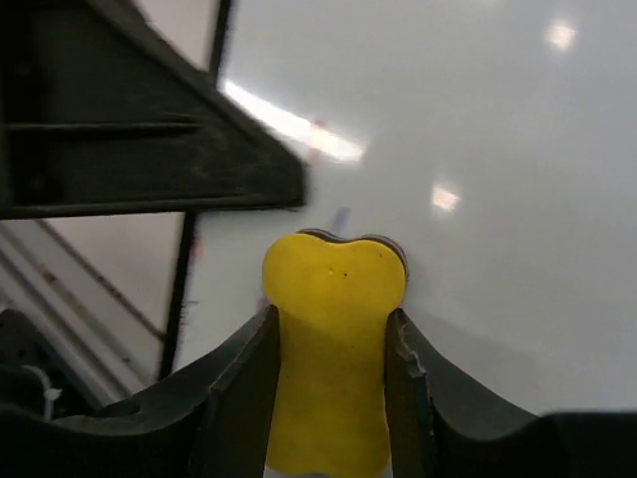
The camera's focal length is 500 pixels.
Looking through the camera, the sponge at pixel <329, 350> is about 5.5 inches away.
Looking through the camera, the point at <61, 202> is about 5.9 inches away.
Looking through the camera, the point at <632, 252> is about 5.9 inches away.
